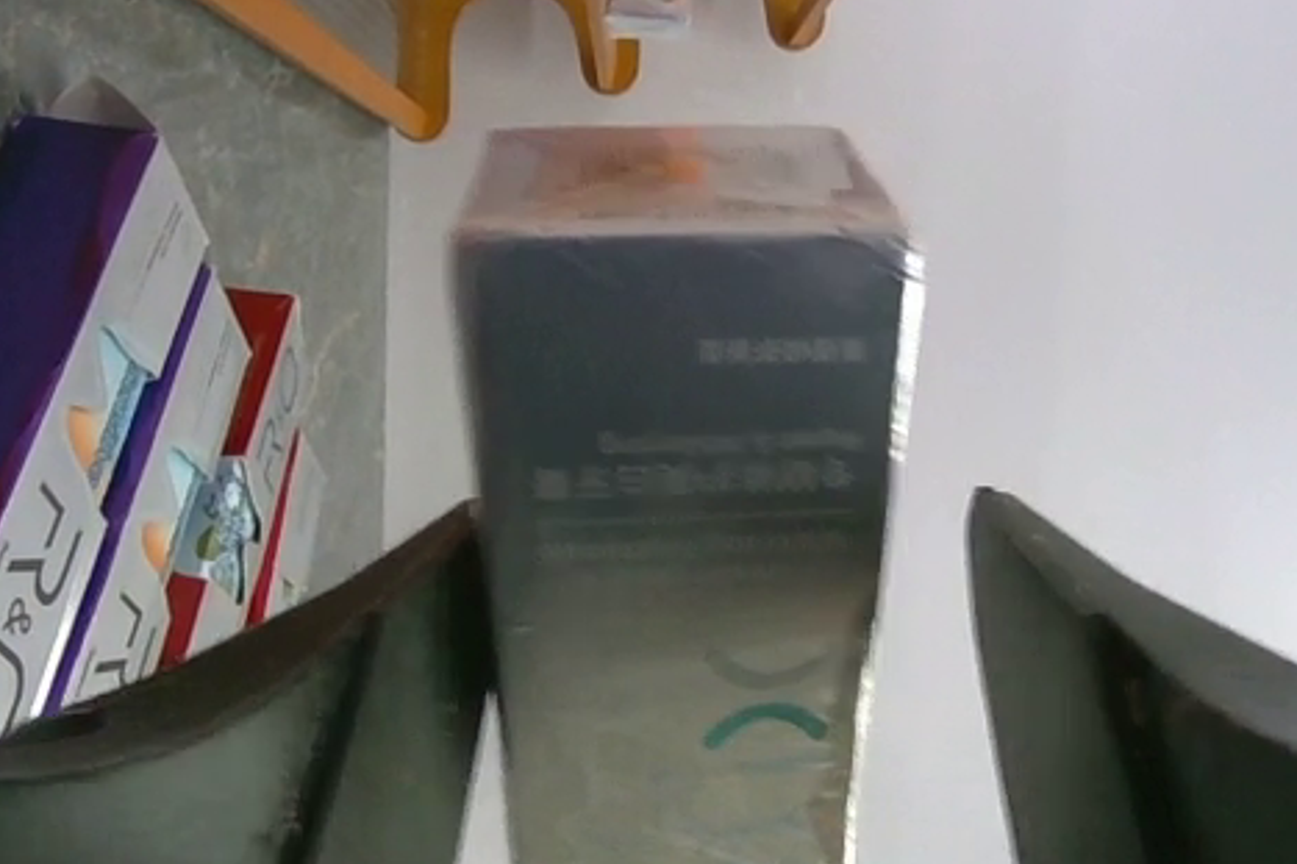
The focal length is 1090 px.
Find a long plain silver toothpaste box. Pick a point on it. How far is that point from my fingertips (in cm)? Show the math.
Where the fingertips would meet: at (734, 523), depth ≈ 14.9 cm
Long plain silver toothpaste box: at (690, 301), depth ≈ 9.8 cm
Forward = object depth − fingertip depth = 9.8 − 14.9 = -5.1 cm
Right of the fingertips ≈ -0.3 cm
Down from the fingertips ≈ -2.6 cm
Total distance = √(forward² + right² + down²) = √((-5.1)² + (-0.3)² + (-2.6)²) = 5.7 cm
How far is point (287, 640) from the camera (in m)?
0.10
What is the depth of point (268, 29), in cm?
45.2
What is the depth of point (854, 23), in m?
0.84
